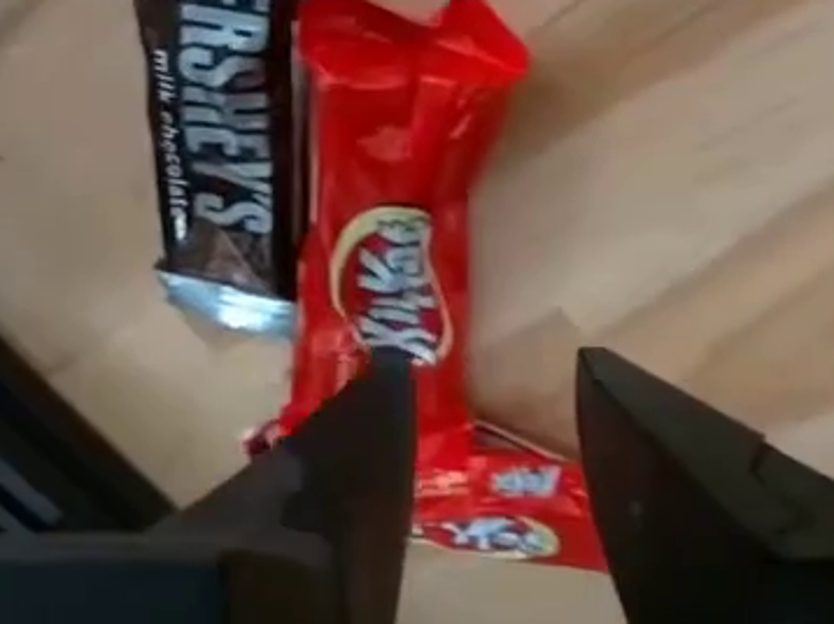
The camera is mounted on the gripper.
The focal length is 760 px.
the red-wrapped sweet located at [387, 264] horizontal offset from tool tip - 0.7 inches to the left
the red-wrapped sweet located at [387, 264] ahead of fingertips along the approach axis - 0.6 inches
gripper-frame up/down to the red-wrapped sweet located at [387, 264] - 0.5 inches up
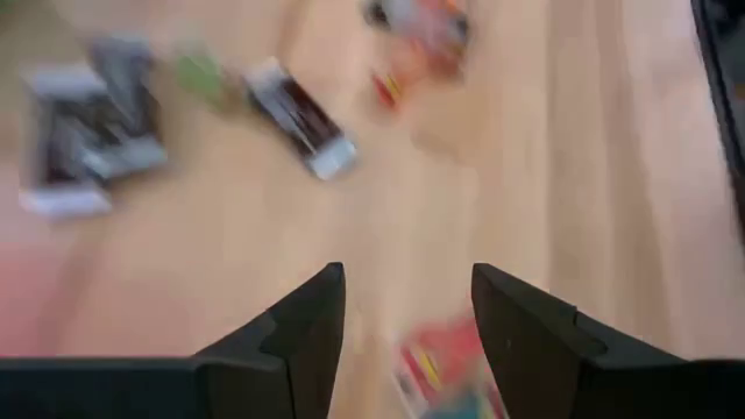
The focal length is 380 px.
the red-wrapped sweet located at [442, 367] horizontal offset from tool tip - 0.8 inches to the right
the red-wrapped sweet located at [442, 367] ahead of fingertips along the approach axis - 1.8 inches
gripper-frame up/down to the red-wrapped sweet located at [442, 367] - 2.9 inches down
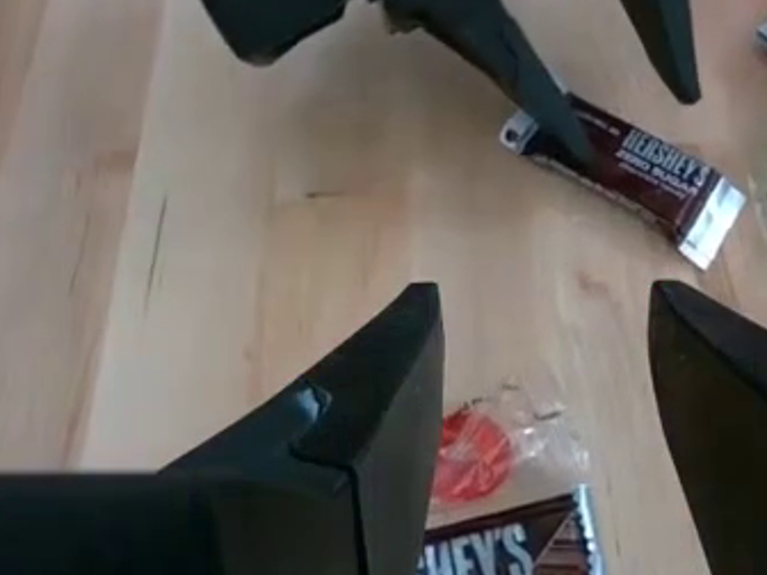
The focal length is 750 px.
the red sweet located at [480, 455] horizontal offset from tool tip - 0.6 inches to the left
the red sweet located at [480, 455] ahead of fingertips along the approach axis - 2.5 inches
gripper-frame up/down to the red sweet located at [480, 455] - 3.0 inches down
